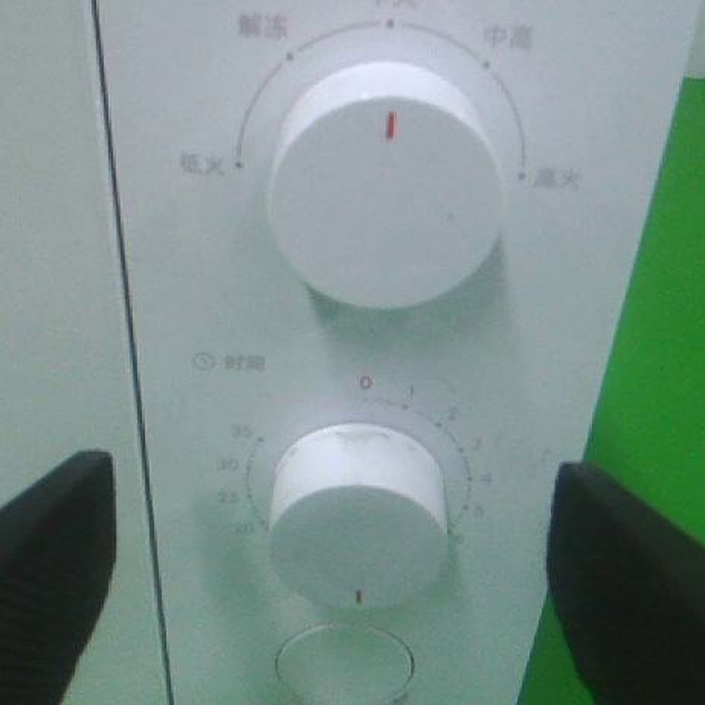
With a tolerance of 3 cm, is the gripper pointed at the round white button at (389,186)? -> No.
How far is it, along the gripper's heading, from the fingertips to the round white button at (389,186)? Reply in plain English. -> The forward offset of the round white button at (389,186) from the gripper's fingertips along the tool axis is 1 cm.
